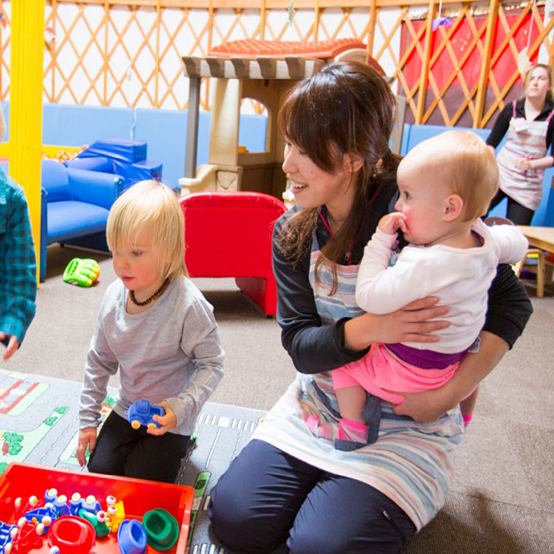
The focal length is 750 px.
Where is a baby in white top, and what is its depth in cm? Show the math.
Pixel: (423, 272)
Endpoints: (363, 444), (473, 134)
Apparent size = √((473 − 363)² + (444 − 134)²) = 329 px
Real size ≈ 54.9 cm
Distance = focal length × real size ÷ apparent size = 750 × 54.9 ÷ 329 = 125.2 cm
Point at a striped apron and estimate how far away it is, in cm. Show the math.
Pixel: (398, 441)
Endpoints: (312, 241), (430, 519)
Apparent size = √((430 − 312)² + (519 − 241)²) = 302 px
Real size ≈ 56.6 cm
Distance = focal length × real size ÷ apparent size = 750 × 56.6 ÷ 302 = 140.6 cm
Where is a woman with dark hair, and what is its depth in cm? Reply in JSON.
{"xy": [336, 337], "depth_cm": 132.3}
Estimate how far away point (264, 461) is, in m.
1.45
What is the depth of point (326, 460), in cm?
139.7
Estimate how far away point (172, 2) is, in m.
5.81
